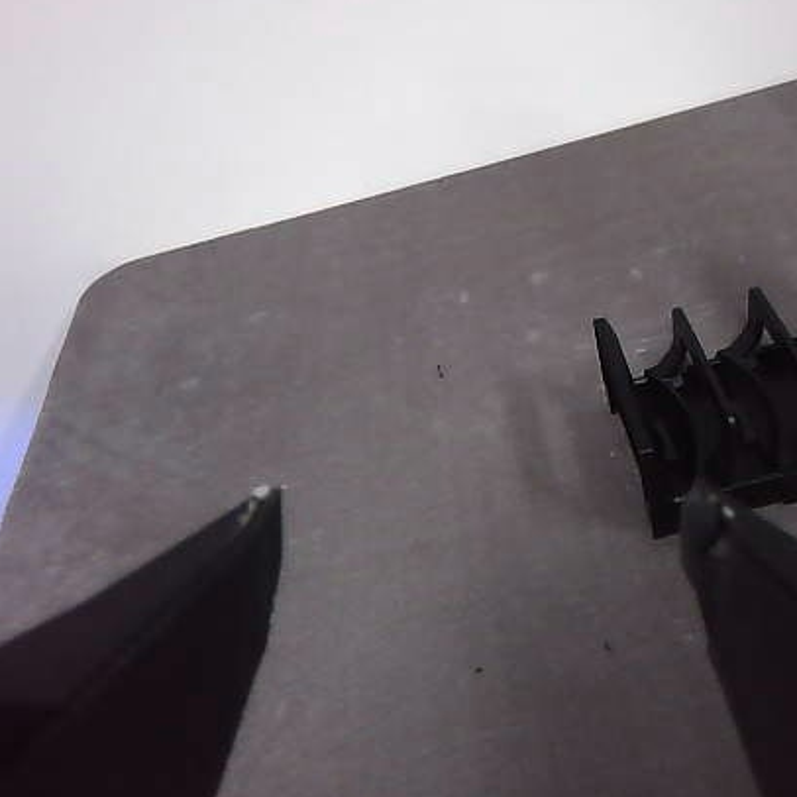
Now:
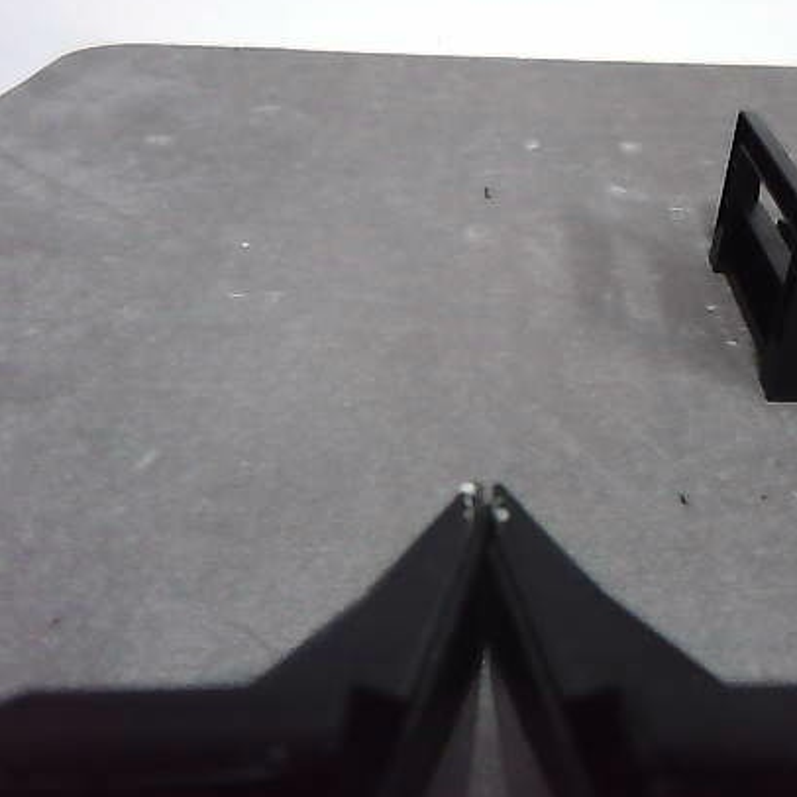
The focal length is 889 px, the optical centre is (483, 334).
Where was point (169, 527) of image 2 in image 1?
[312, 757]
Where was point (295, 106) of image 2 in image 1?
[276, 308]
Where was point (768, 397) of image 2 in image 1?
[654, 535]
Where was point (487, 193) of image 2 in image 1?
[440, 371]
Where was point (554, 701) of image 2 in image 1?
on the gripper
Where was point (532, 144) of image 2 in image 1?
[464, 297]
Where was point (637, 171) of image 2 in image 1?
[546, 308]
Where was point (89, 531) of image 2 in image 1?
[268, 773]
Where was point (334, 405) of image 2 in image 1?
[382, 627]
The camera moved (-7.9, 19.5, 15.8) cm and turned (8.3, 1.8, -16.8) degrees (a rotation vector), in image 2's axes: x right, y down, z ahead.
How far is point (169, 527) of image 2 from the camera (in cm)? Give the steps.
Match in image 1: (312, 757)
Lens distortion: small
With the camera's turn undone = (312, 757) rotated by (-8.3, -1.8, 16.8) degrees = (123, 850)
Disparity in y = 850 − 527 = 323 px
Pixels from centre = 850 − 334 = 516 px
Depth = (focal length × move down − pixels from centre × move ahead) ÷ disparity = (889 × 19.5 − 516 × 15.8) ÷ 323 = (17335.5 − 8152.8) ÷ 323 = 9182.7 ÷ 323 = 28.4 cm
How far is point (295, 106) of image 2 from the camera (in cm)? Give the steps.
Match in image 1: (276, 308)
Lens distortion: small
With the camera's turn undone = (276, 308) rotated by (-8.3, -1.8, 16.8) degrees = (244, 372)
Disparity in y = 372 − 106 = 266 px
Pixels from centre = 372 − 334 = 38 px
Depth = (focal length × move down − pixels from centre × move ahead) ÷ disparity = (889 × 19.5 − 38 × 15.8) ÷ 266 = (17335.5 − 600.4) ÷ 266 = 16735.1 ÷ 266 = 62.9 cm
